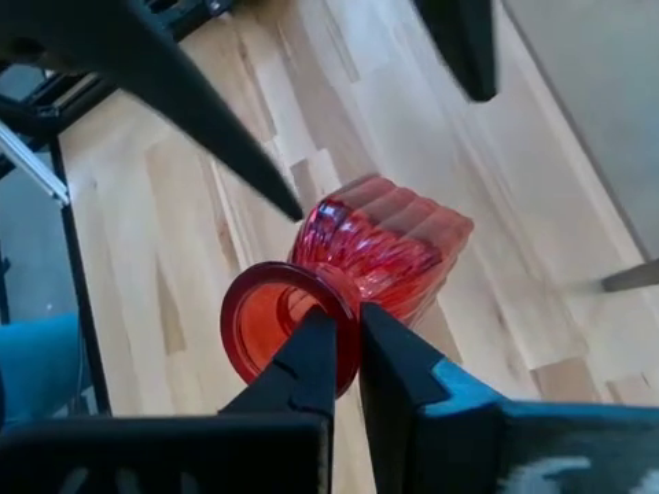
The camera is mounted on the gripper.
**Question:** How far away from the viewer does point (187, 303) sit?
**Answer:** about 487 mm

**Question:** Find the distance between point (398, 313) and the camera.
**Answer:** about 135 mm

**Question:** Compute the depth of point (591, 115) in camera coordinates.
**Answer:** about 222 mm

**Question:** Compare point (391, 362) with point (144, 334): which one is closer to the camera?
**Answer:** point (391, 362)

